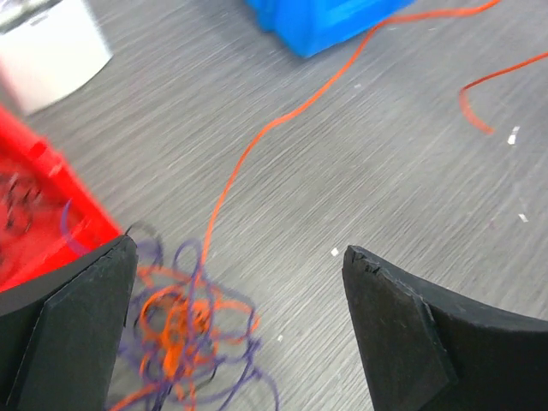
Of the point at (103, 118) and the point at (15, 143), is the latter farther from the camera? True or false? false
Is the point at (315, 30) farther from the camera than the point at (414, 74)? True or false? false
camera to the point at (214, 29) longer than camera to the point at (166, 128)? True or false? true
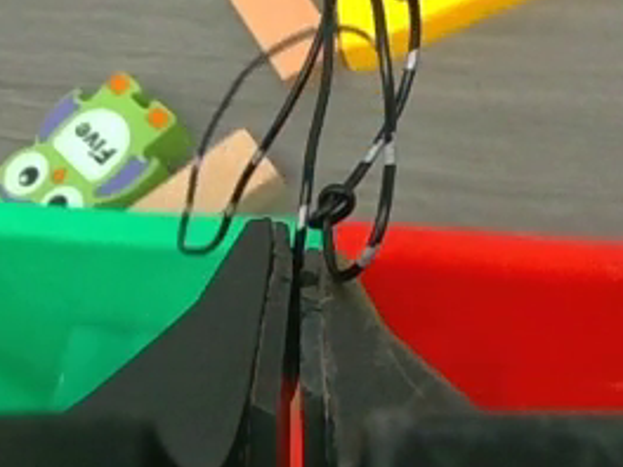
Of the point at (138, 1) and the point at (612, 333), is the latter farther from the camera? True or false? false
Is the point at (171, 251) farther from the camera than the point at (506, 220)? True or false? false
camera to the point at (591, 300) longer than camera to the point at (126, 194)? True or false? false
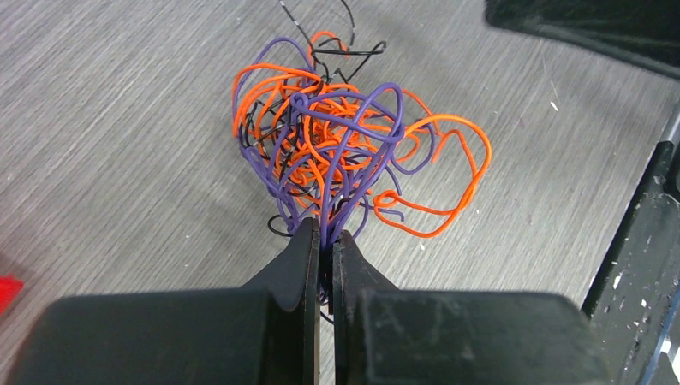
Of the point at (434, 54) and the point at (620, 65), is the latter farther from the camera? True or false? true
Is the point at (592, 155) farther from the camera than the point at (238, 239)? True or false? true
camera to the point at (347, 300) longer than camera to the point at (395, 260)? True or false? false
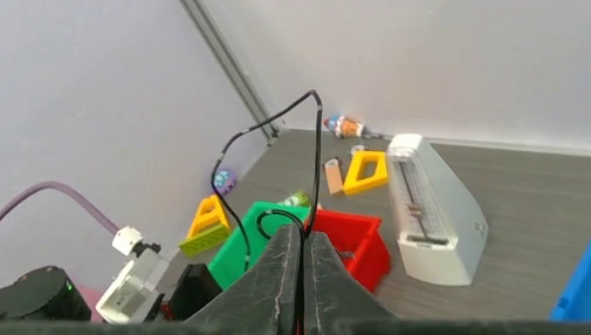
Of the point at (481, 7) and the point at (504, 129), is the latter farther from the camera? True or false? true
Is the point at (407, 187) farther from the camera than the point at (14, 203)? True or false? false
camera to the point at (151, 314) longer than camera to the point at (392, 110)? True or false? false
